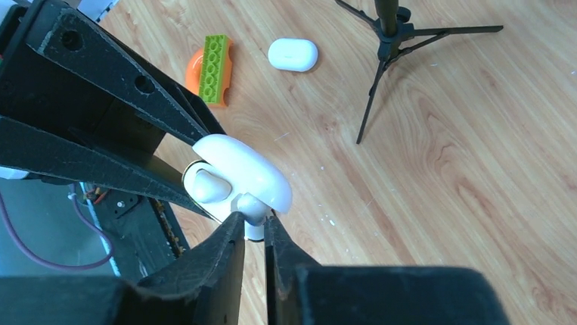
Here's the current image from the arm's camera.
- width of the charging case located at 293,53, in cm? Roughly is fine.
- 4 centimeters
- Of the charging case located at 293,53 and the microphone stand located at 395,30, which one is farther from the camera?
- The charging case
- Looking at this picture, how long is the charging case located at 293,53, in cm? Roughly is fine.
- 7 centimeters
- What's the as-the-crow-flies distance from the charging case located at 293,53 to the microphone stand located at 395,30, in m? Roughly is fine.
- 0.14 meters
